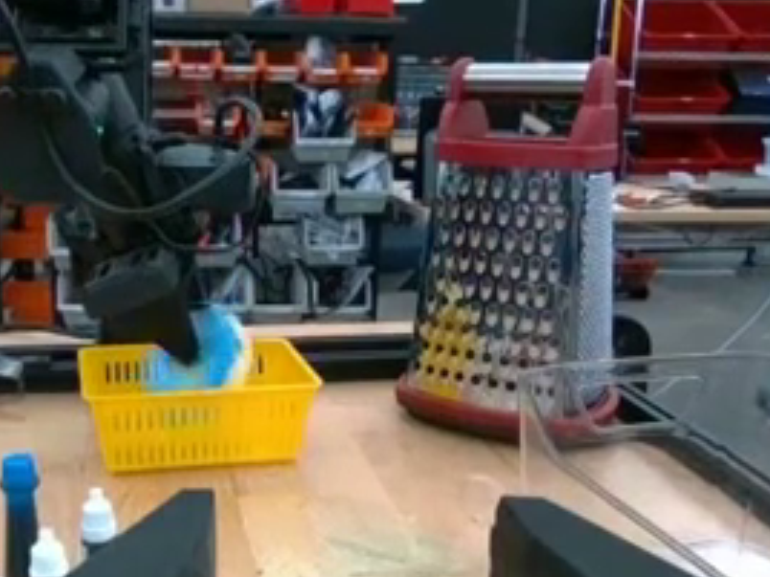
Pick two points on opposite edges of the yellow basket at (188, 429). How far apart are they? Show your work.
Real size ≈ 14.4 cm
Edges: (91, 411), (315, 395)
Apparent size = √((315 − 91)² + (411 − 395)²) = 225 px
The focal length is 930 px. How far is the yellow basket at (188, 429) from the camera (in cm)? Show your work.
Depth = focal length × real size / apparent size = 930 × 14.4 / 225 = 59.5 cm
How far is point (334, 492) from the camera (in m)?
0.574
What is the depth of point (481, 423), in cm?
65.4
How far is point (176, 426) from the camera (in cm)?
59.8
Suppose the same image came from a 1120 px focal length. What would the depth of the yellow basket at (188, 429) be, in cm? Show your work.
Depth = focal length × real size / apparent size = 1120 × 14.4 / 225 = 71.7 cm
